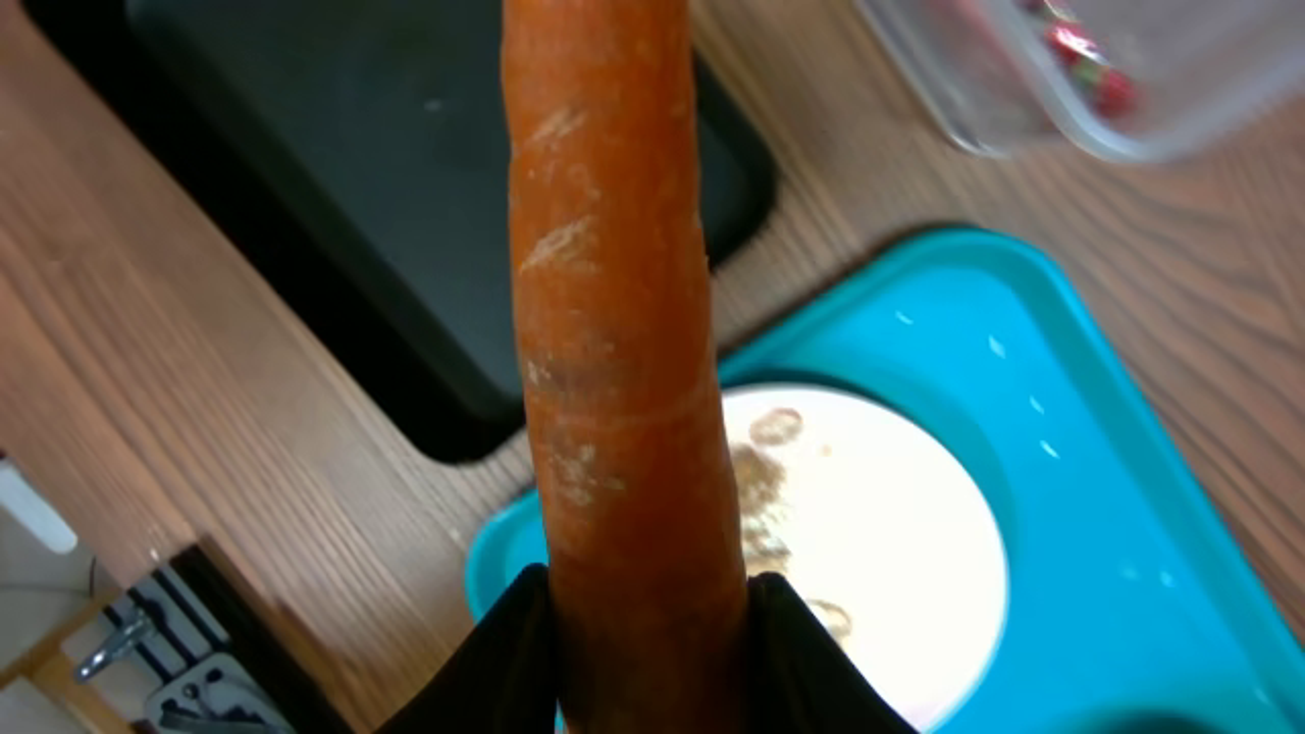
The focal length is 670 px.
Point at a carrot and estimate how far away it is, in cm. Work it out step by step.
Position in the image: (608, 261)
Opposite edges: (522, 375), (713, 356)
Apparent span = √((713 − 522)² + (375 − 356)²) = 192 px
Real span ≈ 2.5 cm
Depth = focal length × real span / apparent span = 670 × 2.5 / 192 = 8.7 cm
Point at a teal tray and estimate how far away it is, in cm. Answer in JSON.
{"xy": [1149, 645], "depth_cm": 29.8}
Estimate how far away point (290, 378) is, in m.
0.321
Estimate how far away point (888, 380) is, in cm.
28.6
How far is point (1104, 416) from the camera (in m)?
0.274
